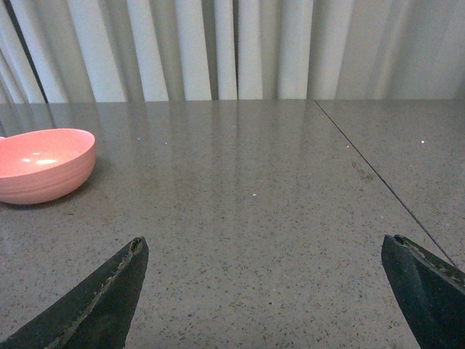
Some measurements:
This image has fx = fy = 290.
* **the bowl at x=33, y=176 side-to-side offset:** 20.5cm left.
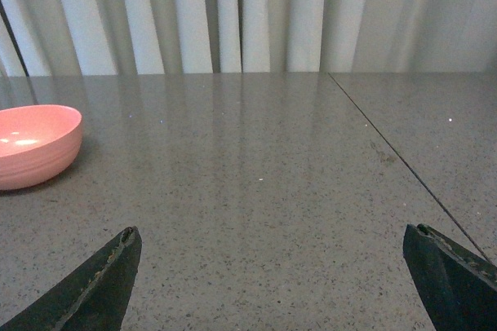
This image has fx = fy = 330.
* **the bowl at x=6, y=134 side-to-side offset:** 28.1cm left.
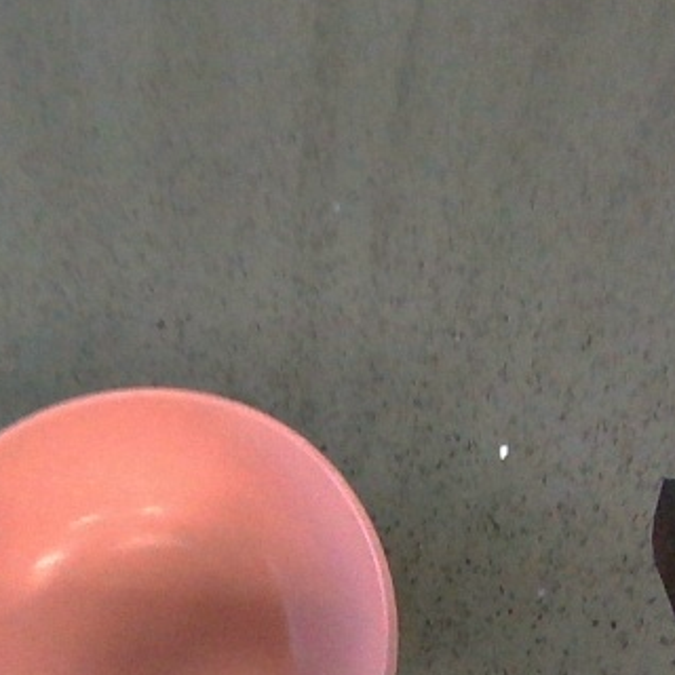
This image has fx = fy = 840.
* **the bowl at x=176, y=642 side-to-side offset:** 2.3cm left.
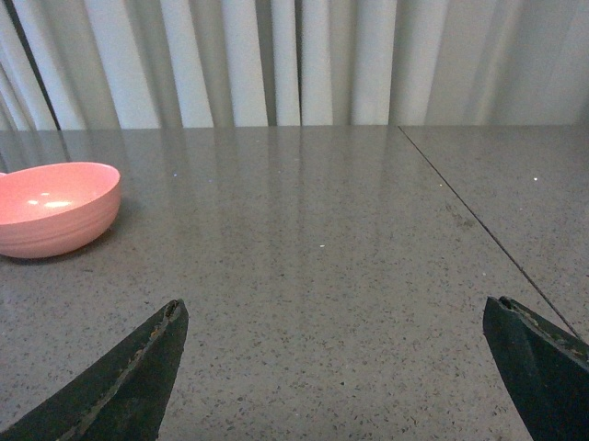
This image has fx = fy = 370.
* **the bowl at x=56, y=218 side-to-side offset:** 19.7cm left.
